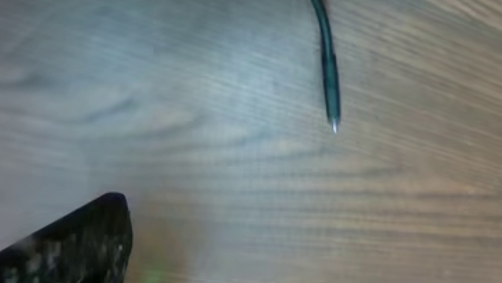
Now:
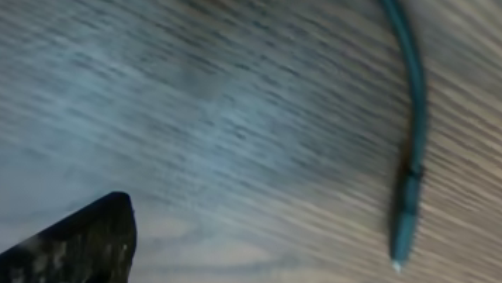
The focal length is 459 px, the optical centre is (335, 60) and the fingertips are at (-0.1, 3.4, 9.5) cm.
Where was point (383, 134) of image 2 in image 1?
[306, 38]
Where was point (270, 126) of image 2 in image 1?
[228, 39]
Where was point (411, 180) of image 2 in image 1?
[327, 65]
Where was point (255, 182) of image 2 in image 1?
[227, 80]
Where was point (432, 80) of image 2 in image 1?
out of view
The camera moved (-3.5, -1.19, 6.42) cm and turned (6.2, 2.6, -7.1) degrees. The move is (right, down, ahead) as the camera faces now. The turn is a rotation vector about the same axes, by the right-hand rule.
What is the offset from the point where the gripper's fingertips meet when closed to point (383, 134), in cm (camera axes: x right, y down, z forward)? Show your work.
Same point in image 1: (306, 38)
Lens distortion: small
Without the rotation = (306, 38) rotated by (-6.2, -2.6, 7.1) degrees = (285, 83)
Parallax in x = 285 - 383 = -98 px
Pixels from centre = 285 - 335 = -50 px
Depth = (focal length · move right - pixels from centre · move ahead) / parallax = (459 · (-3.5) - (-50) · 6.42) / (-98) = (-1606.5 - (-321)) / (-98) = -1285.5 / (-98) = 13.1 cm
Right of the camera = (x - centre x) · depth / focal length = (383 - 335) · 13.1 / 459 = 1.4 cm
Down from the camera = (y - centre y) · depth / focal length = (134 - 60) · 13.1 / 459 = 2.1 cm
Offset = (right, down, depth) - fingertips = (1.4, 2.1, 13.1) - (-0.1, 3.4, 9.5) = (1.5, -1.3, 3.6) cm
If I closed now, would that point be between the fingertips? no
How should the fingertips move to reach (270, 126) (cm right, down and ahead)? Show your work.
Same point in image 1: (228, 39)
Lens distortion: small
Without the rotation = (228, 39) rotated by (-6.2, -2.6, 7.1) degrees = (206, 74)
Parallax in x = 206 - 270 = -64 px
Pixels from centre = 206 - 335 = -129 px
Depth = (focal length · move right - pixels from centre · move ahead) / parallax = (459 · (-3.5) - (-129) · 6.42) / (-64) = (-1606.5 - (-828.18)) / (-64) = -778.32 / (-64) = 12.2 cm
Right of the camera = (x - centre x) · depth / focal length = (270 - 335) · 12.2 / 459 = -1.7 cm
Down from the camera = (y - centre y) · depth / focal length = (126 - 60) · 12.2 / 459 = 1.8 cm
Offset = (right, down, depth) - fingertips = (-1.7, 1.8, 12.2) - (-0.1, 3.4, 9.5) = (-1.6, -1.6, 2.7) cm
If I closed now, would that point be between the fingertips? no
